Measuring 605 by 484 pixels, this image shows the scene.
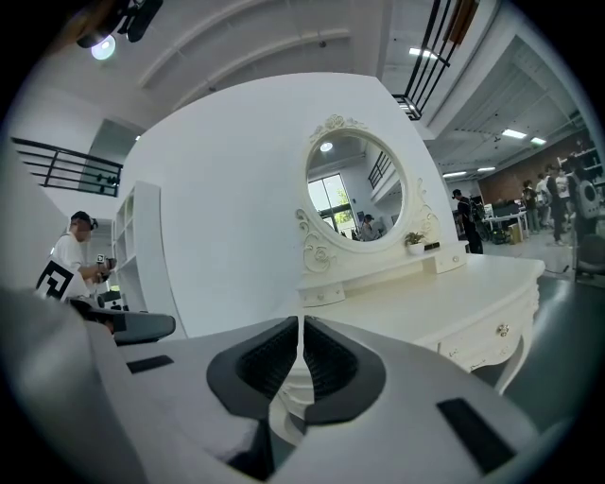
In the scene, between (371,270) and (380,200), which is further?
(380,200)

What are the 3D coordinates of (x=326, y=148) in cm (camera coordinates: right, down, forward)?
(11.4, -49.8, 66.0)

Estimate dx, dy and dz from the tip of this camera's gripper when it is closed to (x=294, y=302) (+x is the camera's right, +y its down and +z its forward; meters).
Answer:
(-0.041, 0.216, 0.522)

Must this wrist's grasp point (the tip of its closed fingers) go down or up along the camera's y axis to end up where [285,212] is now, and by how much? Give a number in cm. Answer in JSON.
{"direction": "up", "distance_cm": 21.4}

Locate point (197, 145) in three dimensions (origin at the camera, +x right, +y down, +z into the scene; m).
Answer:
(-0.839, -0.771, 0.815)

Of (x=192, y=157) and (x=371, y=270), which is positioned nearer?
(x=371, y=270)

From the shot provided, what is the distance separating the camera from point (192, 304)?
2.694 ft

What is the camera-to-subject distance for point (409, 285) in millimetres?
450

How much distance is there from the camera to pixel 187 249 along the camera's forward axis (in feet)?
2.71

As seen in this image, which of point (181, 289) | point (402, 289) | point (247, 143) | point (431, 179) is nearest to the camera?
point (402, 289)

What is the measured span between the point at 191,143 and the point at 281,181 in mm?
953

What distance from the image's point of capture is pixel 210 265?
788 millimetres

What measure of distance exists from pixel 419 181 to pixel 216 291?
1.27 m

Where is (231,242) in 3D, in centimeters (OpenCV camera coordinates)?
(-42.3, -0.8, 76.2)

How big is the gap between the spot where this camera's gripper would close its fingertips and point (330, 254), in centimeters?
53.3

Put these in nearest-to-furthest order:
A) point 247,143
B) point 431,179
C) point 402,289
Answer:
1. point 402,289
2. point 431,179
3. point 247,143

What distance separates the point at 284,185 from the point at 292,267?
0.42 m

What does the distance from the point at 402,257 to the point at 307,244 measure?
429mm

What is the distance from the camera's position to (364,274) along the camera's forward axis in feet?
1.63

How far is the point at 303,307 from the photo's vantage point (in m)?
0.55

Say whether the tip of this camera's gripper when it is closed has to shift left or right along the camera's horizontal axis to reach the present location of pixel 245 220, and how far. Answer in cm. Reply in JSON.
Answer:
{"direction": "left", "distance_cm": 32.1}

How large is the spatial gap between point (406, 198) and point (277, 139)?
2.474ft

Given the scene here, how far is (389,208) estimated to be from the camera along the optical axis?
24.31 inches

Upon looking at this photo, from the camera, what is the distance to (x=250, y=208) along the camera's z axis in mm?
737

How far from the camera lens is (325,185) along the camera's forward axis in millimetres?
671

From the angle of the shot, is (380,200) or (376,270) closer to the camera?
(376,270)

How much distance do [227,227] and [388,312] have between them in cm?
85.3
